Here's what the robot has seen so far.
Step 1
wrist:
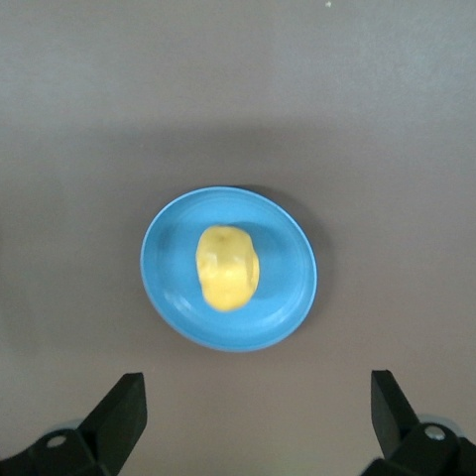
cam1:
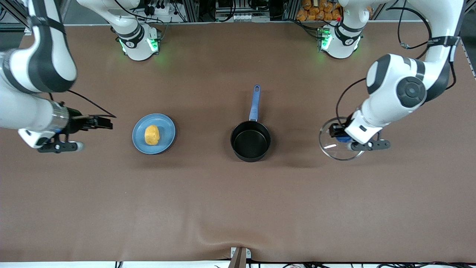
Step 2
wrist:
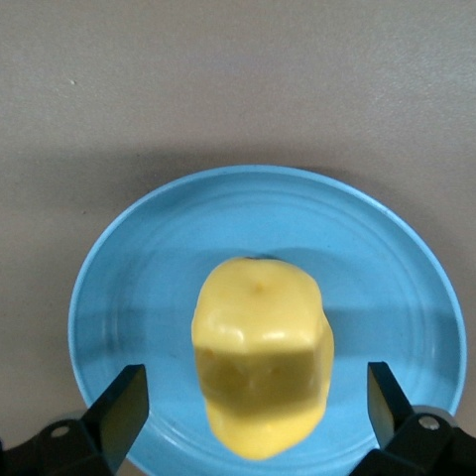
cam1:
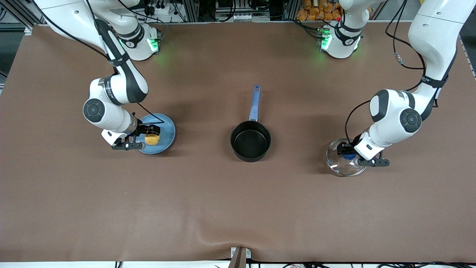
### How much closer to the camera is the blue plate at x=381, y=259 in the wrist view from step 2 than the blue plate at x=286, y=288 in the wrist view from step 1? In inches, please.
9.8 in

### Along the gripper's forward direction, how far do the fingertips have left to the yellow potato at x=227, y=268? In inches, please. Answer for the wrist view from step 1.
9.1 in

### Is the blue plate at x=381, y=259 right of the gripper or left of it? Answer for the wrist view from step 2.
right

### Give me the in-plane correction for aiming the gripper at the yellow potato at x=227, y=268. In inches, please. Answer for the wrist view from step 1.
1.8 in to the left; 0.1 in up

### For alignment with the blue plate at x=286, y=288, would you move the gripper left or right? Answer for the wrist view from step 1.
right

